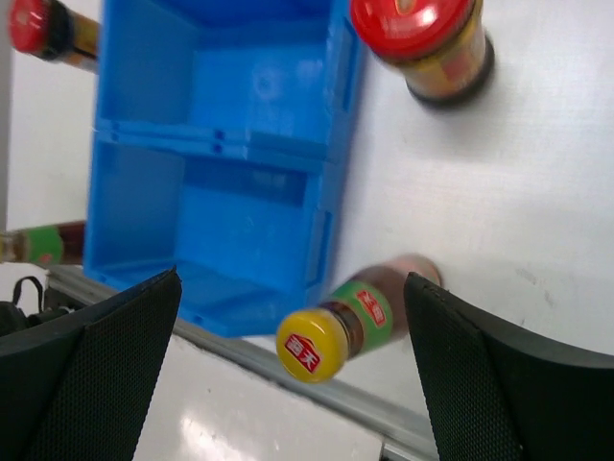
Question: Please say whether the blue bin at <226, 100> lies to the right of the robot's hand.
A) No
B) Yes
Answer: A)

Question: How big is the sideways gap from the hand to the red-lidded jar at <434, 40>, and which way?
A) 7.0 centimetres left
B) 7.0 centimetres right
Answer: B)

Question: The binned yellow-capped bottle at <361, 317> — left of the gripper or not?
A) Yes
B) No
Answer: B)

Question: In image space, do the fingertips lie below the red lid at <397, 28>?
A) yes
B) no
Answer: A)

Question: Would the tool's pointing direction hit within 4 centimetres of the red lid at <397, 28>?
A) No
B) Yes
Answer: A)

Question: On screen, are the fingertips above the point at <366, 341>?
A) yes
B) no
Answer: A)

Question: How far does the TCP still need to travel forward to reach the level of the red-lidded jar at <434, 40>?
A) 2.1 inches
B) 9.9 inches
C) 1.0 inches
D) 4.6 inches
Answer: D)

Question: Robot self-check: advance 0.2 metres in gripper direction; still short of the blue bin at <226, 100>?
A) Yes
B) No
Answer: A)

